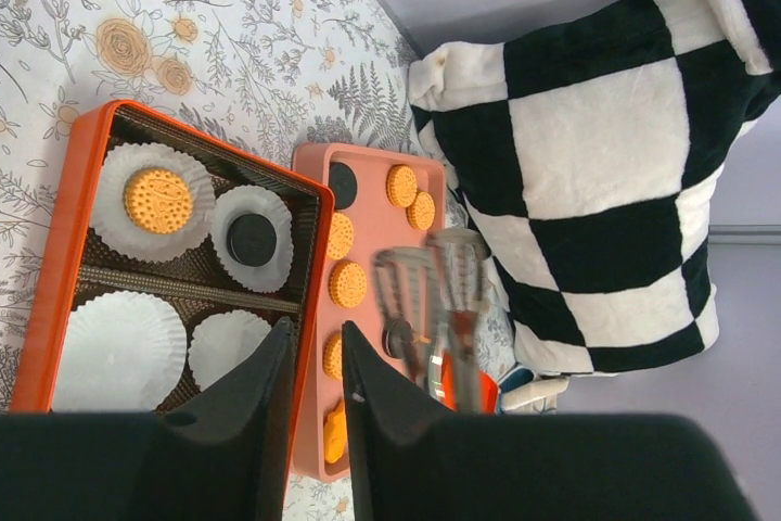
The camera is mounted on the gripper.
Input: I need to center on the pink tray at column 373, row 233. Shift left or right? Answer in a sentence.
Output: That's right.
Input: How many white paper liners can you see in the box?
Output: I can see four white paper liners.
Input: Tell me how far the end effector's fingertips are from the orange box at column 64, row 250. Give it in m. Answer in a sentence.
Output: I'd put it at 0.197m.
Input: Estimate how far from the lens the pink tray at column 373, row 233 is. Give it in m. Tell me briefly.
Output: Maybe 0.521m.
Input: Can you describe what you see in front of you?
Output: I see an orange-rimmed box holding white paper liners, some with a round cookie inside, next to a pink tray with more tan and dark round cookies. They rest on a floral-patterned cloth, and a plush black-and-white checkered item lies nearby. Some blurry kitchen utensils stand beside the tray, and dark gripper fingers show at the bottom of my view.
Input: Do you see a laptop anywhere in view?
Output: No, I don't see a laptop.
